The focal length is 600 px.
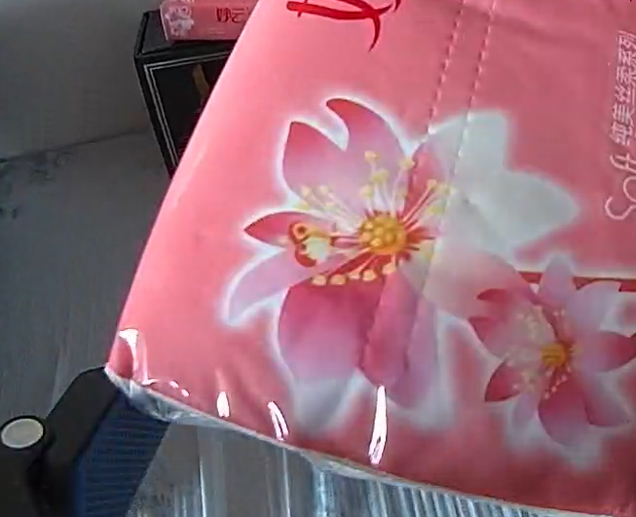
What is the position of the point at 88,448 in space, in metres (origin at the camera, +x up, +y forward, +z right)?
(-0.028, 0.078, -0.033)

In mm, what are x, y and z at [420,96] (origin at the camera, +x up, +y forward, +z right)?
(25, 91, 16)

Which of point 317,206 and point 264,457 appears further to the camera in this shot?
point 264,457

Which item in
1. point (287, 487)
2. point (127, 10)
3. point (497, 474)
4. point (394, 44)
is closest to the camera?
point (497, 474)

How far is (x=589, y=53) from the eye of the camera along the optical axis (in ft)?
0.29

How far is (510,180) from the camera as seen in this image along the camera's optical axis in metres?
0.08

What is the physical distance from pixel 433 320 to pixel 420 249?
0.034ft

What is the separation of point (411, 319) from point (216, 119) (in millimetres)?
46

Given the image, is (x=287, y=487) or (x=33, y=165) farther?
(x=33, y=165)

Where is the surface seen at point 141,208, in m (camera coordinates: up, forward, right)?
(0.054, 0.701, -0.214)

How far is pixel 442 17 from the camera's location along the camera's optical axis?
95 millimetres

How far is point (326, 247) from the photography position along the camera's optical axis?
0.09m

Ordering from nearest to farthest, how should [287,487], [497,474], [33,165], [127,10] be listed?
1. [497,474]
2. [287,487]
3. [127,10]
4. [33,165]

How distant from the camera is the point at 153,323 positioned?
0.09 meters

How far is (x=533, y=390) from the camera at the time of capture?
0.251 feet

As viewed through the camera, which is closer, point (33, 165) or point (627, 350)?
point (627, 350)

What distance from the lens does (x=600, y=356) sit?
76mm

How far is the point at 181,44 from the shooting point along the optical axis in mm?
591

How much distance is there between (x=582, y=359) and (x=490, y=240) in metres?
0.02

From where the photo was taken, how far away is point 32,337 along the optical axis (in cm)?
59.1

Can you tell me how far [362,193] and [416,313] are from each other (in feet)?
0.06

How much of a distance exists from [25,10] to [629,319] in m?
0.77

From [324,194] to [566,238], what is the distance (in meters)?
0.04
